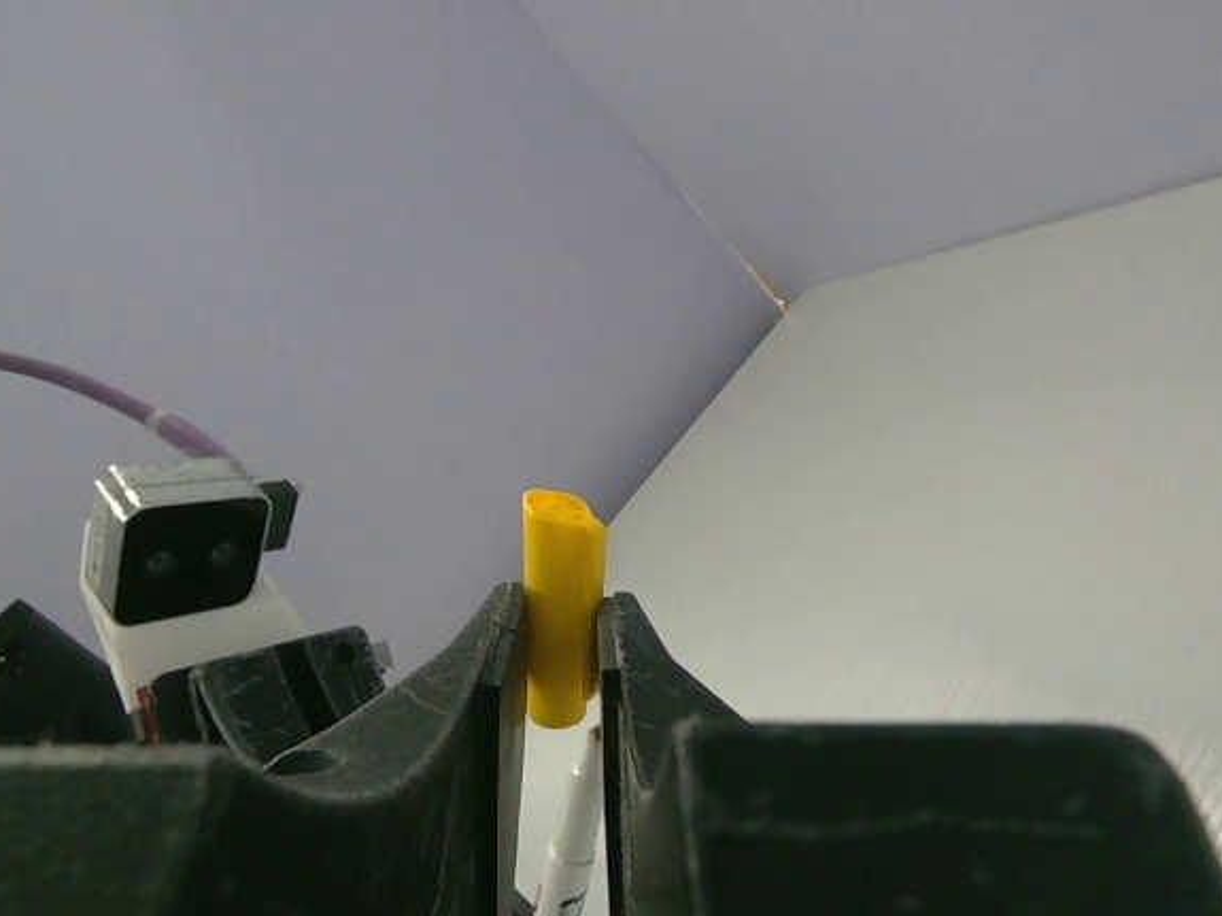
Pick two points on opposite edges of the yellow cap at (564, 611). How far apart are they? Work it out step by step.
Physical size ≈ 4.3 cm
Endpoints: (564, 494), (564, 727)
Apparent size = 727 - 494 = 233 px
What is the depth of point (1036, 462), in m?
0.45
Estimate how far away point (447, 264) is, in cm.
82.0
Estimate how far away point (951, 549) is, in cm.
45.3
